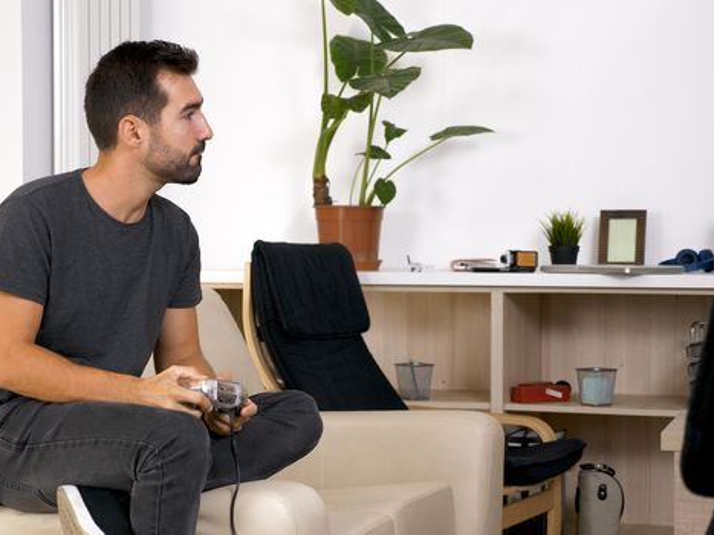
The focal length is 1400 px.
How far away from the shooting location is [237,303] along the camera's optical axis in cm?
438

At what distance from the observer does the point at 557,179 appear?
4.18 meters

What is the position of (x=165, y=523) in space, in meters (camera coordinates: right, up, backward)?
(-0.27, -0.36, -1.97)

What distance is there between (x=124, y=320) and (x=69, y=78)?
189cm

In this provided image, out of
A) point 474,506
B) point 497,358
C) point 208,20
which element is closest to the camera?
point 474,506

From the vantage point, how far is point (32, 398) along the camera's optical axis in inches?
86.8

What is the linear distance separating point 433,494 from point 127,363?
0.75 meters

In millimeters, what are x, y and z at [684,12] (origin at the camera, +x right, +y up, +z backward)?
(951, 740, -4088)

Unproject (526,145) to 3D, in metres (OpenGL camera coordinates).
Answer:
(0.51, 0.36, -4.20)

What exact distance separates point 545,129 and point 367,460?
1544 millimetres

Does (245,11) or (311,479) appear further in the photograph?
(245,11)

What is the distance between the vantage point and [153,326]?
96.4 inches

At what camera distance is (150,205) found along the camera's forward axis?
8.20 ft

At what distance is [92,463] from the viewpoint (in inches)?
80.3

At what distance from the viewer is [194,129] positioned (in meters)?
2.46

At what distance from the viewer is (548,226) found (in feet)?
13.7

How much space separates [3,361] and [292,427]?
489 mm

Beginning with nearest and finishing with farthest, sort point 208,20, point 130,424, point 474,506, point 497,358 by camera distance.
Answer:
point 130,424
point 474,506
point 497,358
point 208,20

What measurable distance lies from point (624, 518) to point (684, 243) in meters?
0.85

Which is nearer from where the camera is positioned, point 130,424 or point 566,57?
point 130,424

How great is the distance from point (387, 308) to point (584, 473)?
867 millimetres

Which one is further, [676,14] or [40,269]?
[676,14]

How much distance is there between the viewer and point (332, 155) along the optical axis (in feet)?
14.4
